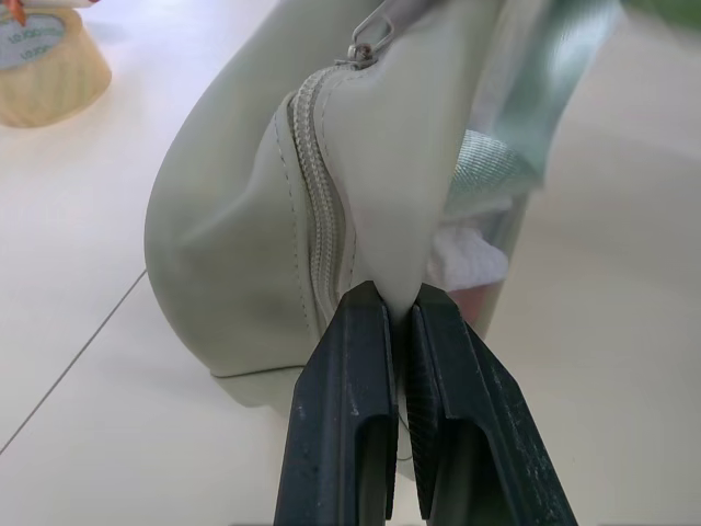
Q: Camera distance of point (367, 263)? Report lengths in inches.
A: 3.5 in
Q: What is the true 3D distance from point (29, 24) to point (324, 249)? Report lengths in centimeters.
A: 38.8 cm
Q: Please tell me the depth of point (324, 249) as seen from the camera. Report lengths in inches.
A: 4.1 in
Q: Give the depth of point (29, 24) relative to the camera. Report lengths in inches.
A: 13.3 in
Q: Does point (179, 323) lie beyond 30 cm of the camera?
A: no
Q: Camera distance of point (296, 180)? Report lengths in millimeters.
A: 99 mm
